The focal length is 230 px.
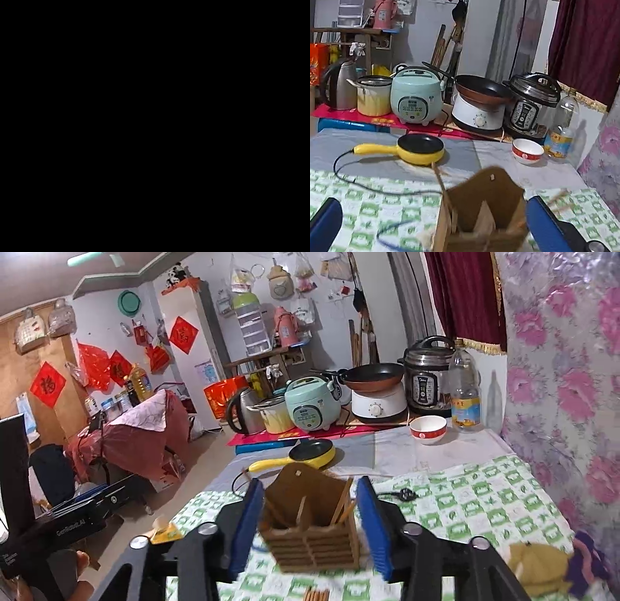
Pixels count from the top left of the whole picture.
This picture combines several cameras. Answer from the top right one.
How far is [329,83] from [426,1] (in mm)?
1656

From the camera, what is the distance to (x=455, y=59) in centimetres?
231.0

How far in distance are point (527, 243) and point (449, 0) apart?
7.521 ft

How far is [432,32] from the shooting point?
226.4 cm

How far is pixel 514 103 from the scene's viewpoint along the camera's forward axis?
98.4cm

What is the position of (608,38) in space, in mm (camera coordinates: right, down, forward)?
(564, -335, 714)

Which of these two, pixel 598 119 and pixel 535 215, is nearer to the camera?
pixel 535 215

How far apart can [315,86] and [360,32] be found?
600 millimetres

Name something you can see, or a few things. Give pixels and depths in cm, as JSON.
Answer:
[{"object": "holder", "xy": [480, 226], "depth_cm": 34.9}]

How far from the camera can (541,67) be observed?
50.12 inches

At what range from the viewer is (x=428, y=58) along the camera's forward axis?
2.396 m

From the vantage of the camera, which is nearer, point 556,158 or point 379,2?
point 556,158

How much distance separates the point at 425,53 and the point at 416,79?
5.298 feet

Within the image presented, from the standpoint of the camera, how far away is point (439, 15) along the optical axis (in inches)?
85.99

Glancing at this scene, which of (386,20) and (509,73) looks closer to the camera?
(386,20)

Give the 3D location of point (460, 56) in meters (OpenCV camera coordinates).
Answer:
(-0.031, -0.707, 2.262)

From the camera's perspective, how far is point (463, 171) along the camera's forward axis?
70.7 centimetres

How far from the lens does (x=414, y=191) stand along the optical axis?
54.7cm
